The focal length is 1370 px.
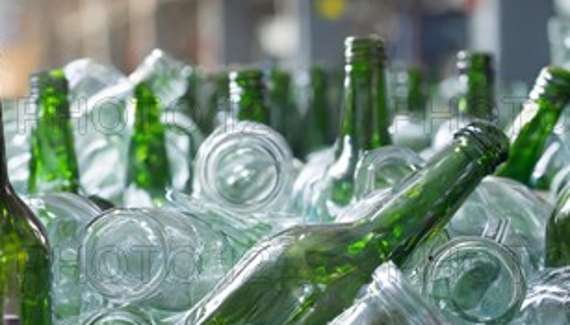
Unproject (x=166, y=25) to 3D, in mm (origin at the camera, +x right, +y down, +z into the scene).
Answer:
(-1287, -1490, 14756)

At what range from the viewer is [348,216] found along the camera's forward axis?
1.12m

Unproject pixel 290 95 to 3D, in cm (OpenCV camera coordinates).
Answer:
(1, -11, 226)

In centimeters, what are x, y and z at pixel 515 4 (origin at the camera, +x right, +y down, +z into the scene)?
(86, -59, 519)

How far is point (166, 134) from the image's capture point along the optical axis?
1.55 m

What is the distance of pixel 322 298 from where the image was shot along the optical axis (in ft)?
3.43

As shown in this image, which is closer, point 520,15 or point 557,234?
point 557,234

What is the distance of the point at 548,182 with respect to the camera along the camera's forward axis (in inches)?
59.2

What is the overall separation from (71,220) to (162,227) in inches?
4.6

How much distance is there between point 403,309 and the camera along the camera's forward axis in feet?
2.87

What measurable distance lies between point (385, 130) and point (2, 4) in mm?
25976

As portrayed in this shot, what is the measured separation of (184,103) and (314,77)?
0.96 ft

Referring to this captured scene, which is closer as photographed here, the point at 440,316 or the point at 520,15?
the point at 440,316

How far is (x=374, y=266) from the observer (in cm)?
107

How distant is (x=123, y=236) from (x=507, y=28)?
4.30m

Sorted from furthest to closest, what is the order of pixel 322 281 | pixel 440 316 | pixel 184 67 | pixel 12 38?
1. pixel 12 38
2. pixel 184 67
3. pixel 322 281
4. pixel 440 316

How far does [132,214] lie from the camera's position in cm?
100

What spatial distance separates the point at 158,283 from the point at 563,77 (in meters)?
0.62

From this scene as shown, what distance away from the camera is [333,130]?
2.22 metres

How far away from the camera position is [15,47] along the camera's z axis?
2422 cm

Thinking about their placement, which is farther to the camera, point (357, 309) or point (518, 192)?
point (518, 192)

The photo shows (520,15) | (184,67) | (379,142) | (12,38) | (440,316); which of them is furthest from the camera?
(12,38)

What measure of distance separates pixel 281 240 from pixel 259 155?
0.56 feet
